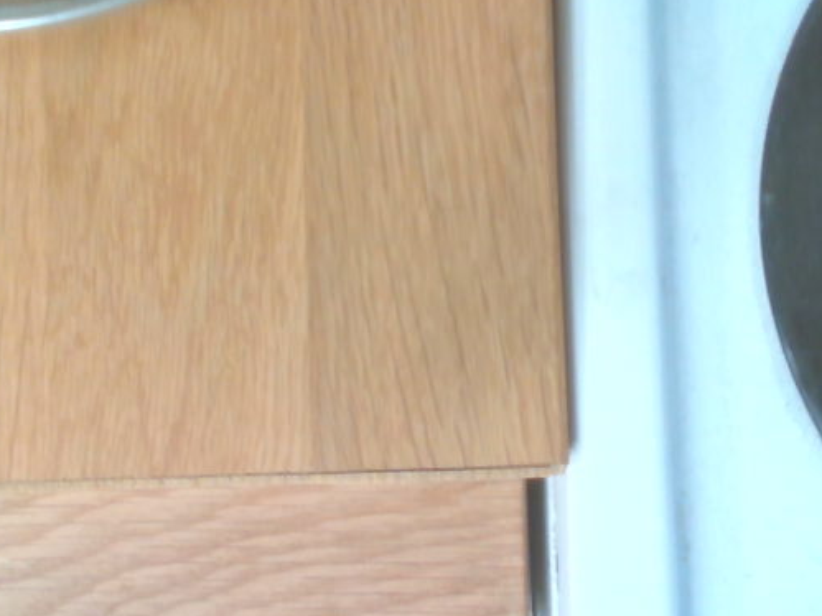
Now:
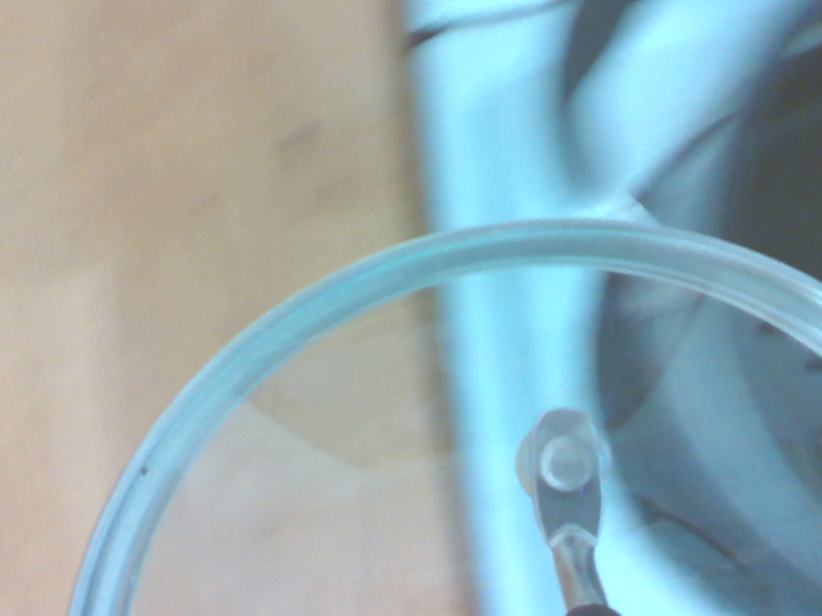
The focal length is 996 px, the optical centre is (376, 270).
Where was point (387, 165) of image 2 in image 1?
out of view
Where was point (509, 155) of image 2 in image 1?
out of view
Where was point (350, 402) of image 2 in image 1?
out of view
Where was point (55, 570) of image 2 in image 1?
out of view
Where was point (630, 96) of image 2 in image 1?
out of view
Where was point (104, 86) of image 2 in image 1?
out of view
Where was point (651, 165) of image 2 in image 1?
out of view
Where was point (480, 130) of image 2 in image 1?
out of view
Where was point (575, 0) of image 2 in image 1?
out of view
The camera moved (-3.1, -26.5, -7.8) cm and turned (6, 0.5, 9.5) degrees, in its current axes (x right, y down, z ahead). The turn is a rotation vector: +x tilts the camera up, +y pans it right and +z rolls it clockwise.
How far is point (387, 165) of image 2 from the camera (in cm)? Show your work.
In image 1: out of view, so can't triangulate
Estimated depth ≈ 32.2 cm
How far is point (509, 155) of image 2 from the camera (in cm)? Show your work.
In image 1: out of view, so can't triangulate
Estimated depth ≈ 32.3 cm
